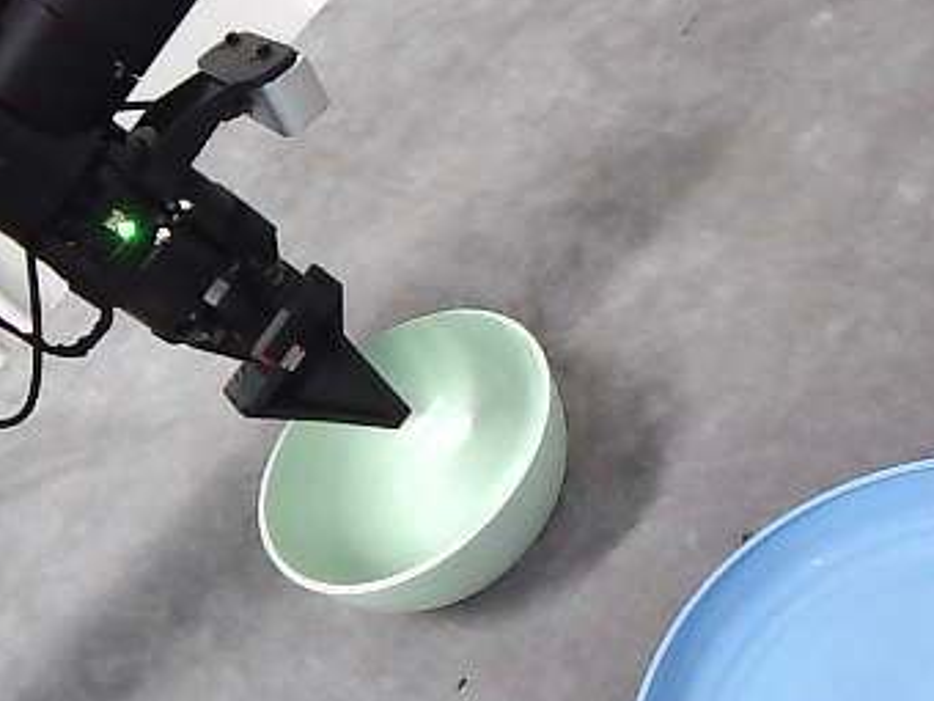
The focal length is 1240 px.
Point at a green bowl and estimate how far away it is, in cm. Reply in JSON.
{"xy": [410, 518], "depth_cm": 53.3}
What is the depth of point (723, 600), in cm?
40.3
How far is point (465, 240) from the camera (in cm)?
62.4
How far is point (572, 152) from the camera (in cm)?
62.0
